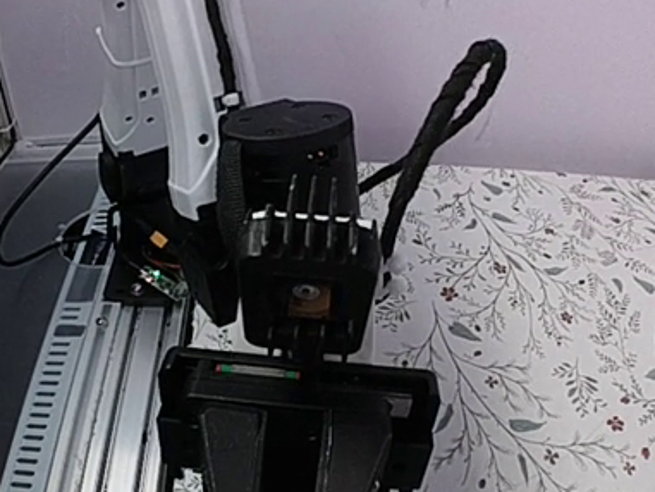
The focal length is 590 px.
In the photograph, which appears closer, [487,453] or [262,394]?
[262,394]

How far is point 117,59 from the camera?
0.396 meters

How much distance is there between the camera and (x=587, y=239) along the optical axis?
26.03 inches

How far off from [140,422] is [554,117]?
26.48 inches

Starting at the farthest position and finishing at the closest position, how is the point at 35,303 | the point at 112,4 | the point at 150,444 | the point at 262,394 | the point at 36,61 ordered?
the point at 36,61 → the point at 35,303 → the point at 150,444 → the point at 112,4 → the point at 262,394

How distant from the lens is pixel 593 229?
679 mm

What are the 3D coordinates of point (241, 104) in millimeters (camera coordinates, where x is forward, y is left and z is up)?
(293, 43, 73)

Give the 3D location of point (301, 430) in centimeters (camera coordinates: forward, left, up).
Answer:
(18.7, 0.8, -6.1)

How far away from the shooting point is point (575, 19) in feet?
2.260

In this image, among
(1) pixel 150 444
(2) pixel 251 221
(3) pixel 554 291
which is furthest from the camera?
(3) pixel 554 291

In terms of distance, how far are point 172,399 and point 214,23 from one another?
185mm

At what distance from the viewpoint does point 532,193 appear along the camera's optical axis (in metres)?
0.725

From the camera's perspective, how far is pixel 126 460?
408 millimetres

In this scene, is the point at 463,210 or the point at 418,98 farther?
the point at 418,98

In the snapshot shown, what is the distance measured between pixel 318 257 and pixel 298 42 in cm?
61.7

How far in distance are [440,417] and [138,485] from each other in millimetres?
248

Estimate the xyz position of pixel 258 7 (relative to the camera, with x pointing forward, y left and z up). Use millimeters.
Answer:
(664, 78, 287)

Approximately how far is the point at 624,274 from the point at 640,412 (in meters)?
0.194

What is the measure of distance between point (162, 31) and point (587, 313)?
0.493m

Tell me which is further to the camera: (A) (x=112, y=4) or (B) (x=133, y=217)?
(B) (x=133, y=217)

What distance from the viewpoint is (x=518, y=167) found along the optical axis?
840 millimetres

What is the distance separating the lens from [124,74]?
406 mm

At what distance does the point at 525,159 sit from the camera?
2.719 ft
